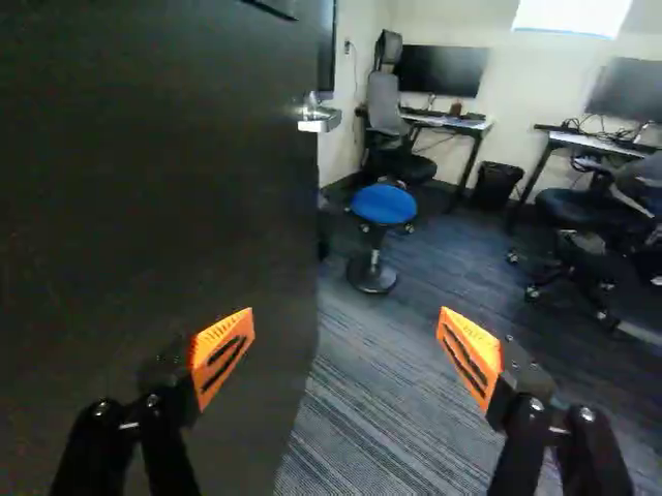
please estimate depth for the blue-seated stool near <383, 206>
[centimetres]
119.6 cm.
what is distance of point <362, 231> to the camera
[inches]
79.4 in.
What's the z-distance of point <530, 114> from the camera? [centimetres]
211.9 cm.
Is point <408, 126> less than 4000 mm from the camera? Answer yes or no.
Yes.
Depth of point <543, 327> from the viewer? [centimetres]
133.8 cm.
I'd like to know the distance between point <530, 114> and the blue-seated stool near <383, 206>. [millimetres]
2004 mm.
